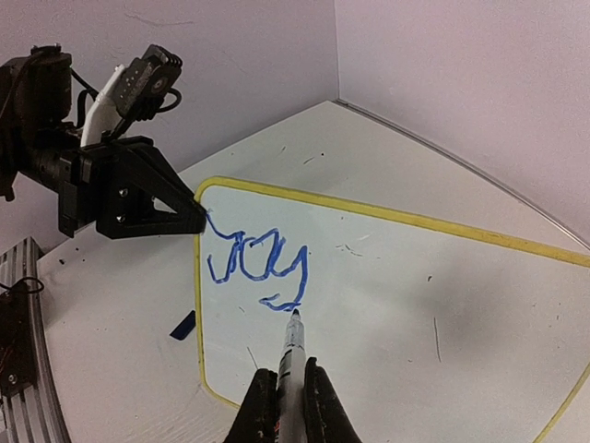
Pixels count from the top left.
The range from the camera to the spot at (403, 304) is 18 centimeters.
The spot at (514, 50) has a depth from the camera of 34 centimeters.
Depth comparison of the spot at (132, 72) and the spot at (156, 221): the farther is the spot at (156, 221).
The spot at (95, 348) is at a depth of 34 centimeters.
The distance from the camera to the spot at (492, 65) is 39 centimeters.
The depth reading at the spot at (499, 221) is 40 centimeters.
